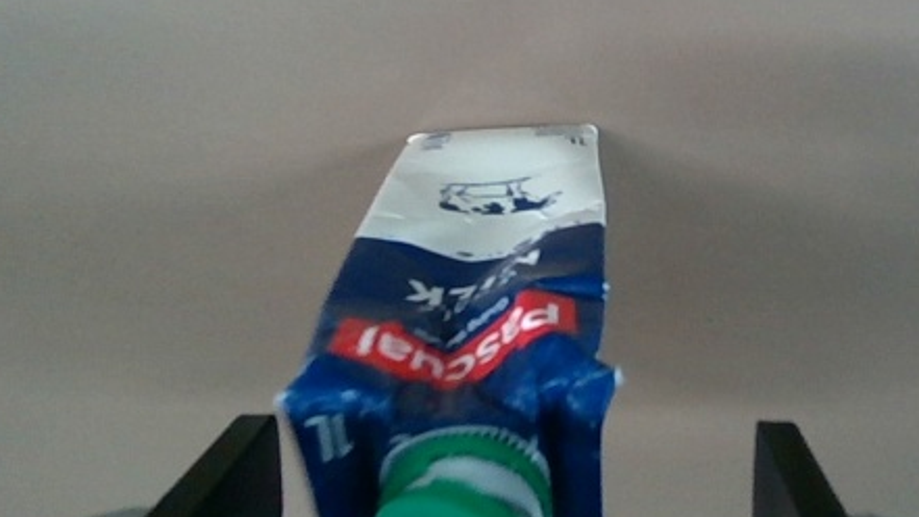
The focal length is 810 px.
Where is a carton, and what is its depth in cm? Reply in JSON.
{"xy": [474, 322], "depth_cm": 17.0}
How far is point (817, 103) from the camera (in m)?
0.317
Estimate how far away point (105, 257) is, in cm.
32.5
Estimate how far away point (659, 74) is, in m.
0.312
